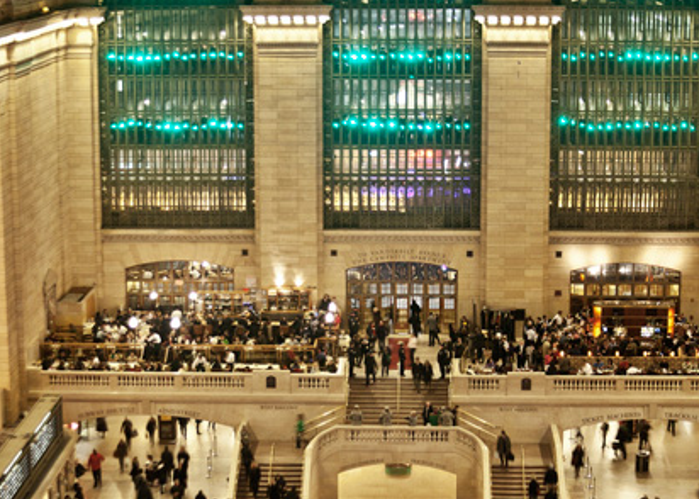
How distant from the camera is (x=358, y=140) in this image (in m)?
60.6

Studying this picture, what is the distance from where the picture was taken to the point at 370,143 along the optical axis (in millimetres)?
60699

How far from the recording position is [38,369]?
54.2 metres

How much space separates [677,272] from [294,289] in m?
13.5

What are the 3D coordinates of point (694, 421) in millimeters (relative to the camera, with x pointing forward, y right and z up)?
(55048, 11077, -5527)

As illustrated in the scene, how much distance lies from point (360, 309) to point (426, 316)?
2377mm

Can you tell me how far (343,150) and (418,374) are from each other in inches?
372

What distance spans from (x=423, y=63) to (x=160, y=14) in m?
9.23

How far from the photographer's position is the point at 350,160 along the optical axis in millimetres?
60722

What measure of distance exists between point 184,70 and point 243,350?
422 inches

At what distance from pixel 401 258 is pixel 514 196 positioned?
4.59 meters

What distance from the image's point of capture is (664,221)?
6019cm

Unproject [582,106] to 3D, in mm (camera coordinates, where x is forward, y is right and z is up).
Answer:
(59769, 8097, 4980)

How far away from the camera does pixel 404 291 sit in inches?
2421

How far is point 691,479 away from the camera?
173 feet

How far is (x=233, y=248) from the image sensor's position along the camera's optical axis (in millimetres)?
61203

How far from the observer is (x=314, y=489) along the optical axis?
51.0 m

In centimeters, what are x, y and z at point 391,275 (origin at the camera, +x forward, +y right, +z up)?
(6142, 148, -93)
